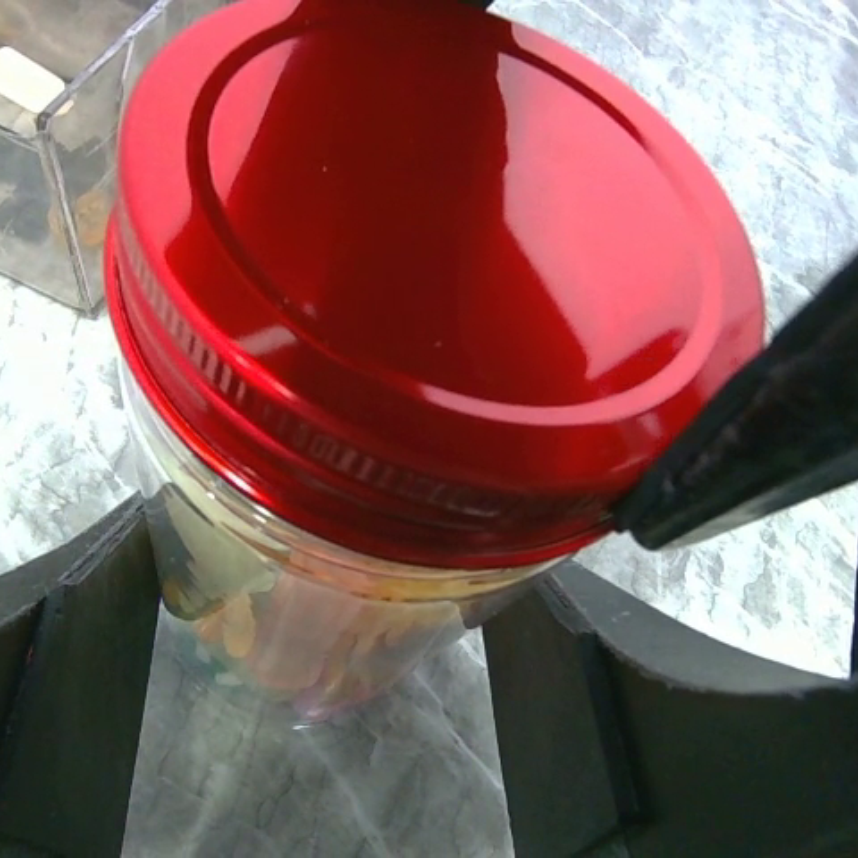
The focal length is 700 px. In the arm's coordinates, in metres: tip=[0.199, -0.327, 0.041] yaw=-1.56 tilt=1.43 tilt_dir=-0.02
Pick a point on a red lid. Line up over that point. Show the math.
Red lid: pixel (431, 281)
Going straight down, the gripper lands at: (327, 516)
Offset right in the picture: about -0.005 m, after correcting for the viewing angle (in raw pixels, the point is right of the landing spot)
Offset up in the picture: about -0.022 m, after correcting for the viewing angle (in raw pixels, the point is above the landing spot)
Picture right, in the arm's axes = (cos(yaw), sin(yaw)) = (cos(-1.56), sin(-1.56)) = (0.011, -1.000)
Picture up, in the arm's axes = (-sin(yaw), cos(yaw)) = (1.000, 0.011)
Move = offset right * picture right + offset up * picture up = -0.005 * (0.011, -1.000) + (-0.022) * (1.000, 0.011) = (-0.022, 0.005) m
Target = tip + move = (0.199, -0.327) + (-0.022, 0.005) = (0.177, -0.322) m
Length of the move = sqrt((-0.022)^2 + 0.005^2) = 0.023 m
Lined up to begin with (within 0.02 m)? 0.023 >= 0.02, so no
